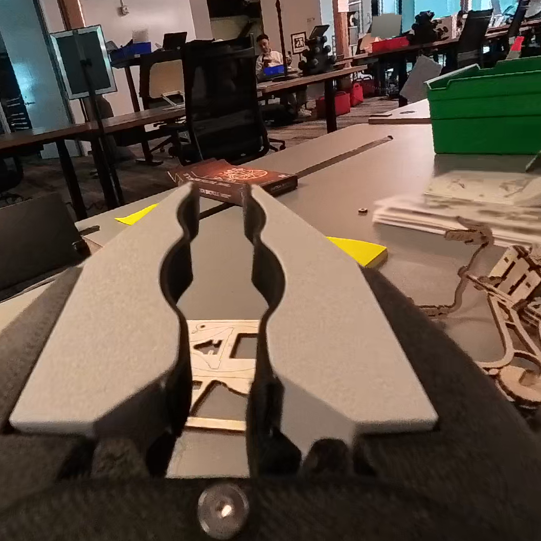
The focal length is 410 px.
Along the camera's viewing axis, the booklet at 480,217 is 0.395 metres out.
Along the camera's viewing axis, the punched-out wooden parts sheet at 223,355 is 0.257 metres out.
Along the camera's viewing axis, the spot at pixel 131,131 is 2.333 metres out.
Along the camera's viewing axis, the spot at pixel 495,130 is 0.553 metres out.
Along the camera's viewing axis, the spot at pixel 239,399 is 0.228 metres out.
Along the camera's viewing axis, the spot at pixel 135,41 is 3.872 metres out.
